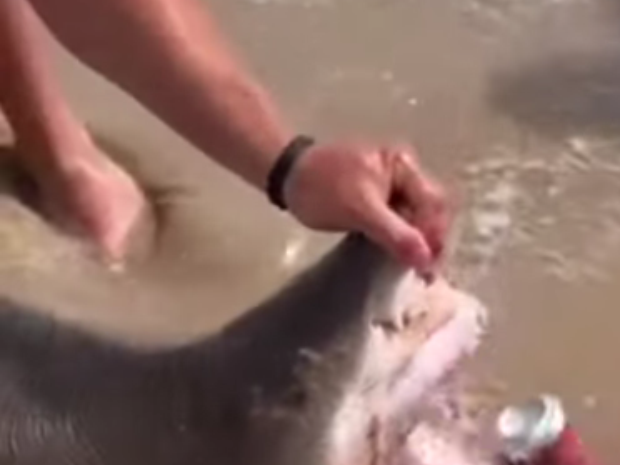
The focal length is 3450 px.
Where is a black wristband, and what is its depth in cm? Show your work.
Position in the image: (285, 170)
Endpoints: (270, 202), (302, 137)
Size in pixels = sqrt((302 - 270)^2 + (202 - 137)^2) = 72 px
True size ≈ 5.6 cm
Distance = focal length * true size / size in pixels = 3450 * 5.6 / 72 = 268.3 cm
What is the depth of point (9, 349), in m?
2.69
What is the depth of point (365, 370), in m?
2.67
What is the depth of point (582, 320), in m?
3.18
